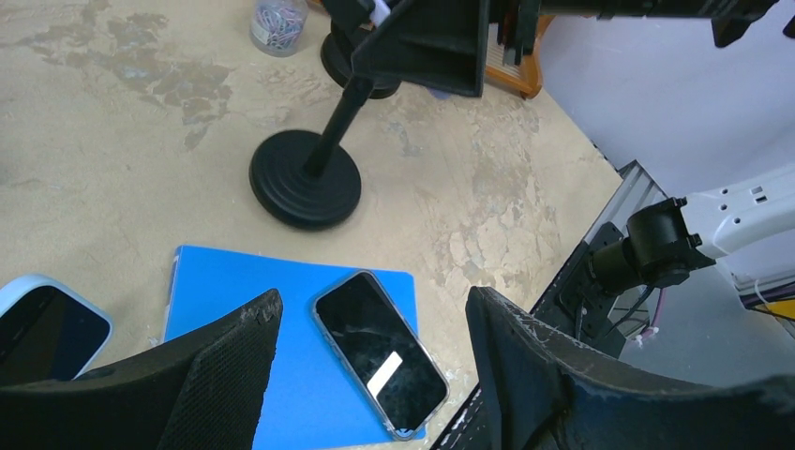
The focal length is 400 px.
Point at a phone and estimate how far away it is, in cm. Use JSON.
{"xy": [368, 333], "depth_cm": 37.6}
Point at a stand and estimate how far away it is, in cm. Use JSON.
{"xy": [305, 178], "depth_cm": 40.6}
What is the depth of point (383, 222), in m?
0.449
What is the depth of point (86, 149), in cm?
34.5
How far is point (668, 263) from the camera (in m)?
0.443
